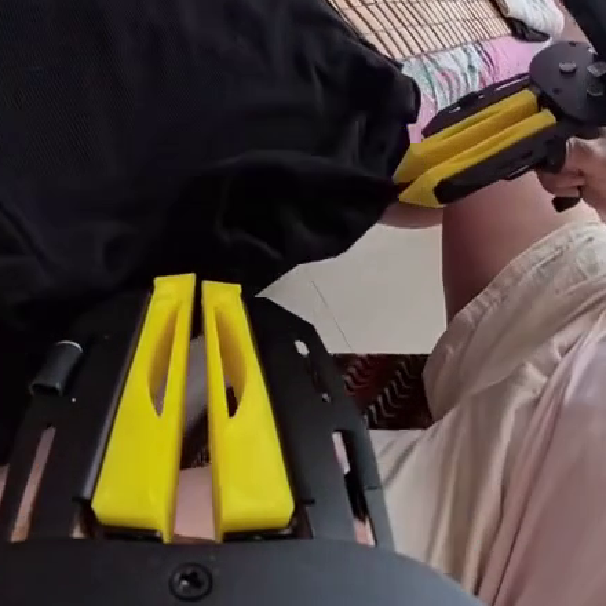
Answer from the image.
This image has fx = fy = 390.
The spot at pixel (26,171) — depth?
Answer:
16.6 cm
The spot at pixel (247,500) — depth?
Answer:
6.5 cm
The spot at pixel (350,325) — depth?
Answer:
99.2 cm
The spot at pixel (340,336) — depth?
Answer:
97.1 cm
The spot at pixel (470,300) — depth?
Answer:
40.3 cm
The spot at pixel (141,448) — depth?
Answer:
6.8 cm
